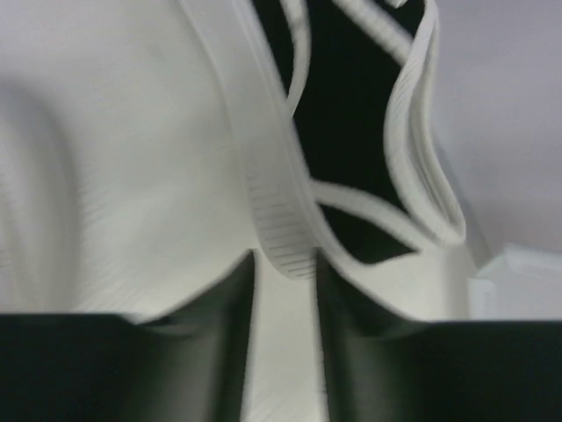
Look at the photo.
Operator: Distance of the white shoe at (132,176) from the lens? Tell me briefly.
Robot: Close to 0.174 m.
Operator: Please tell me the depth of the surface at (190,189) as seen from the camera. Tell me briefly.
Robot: The depth is 0.187 m.
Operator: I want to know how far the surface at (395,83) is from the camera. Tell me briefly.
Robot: Estimated at 0.199 m.
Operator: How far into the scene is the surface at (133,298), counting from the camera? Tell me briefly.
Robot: The surface at (133,298) sits about 0.177 m away.
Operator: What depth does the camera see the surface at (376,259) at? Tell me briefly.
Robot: Maybe 0.209 m.
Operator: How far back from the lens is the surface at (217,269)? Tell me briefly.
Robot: It's about 0.196 m away.
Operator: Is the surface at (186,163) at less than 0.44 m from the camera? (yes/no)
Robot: Yes.
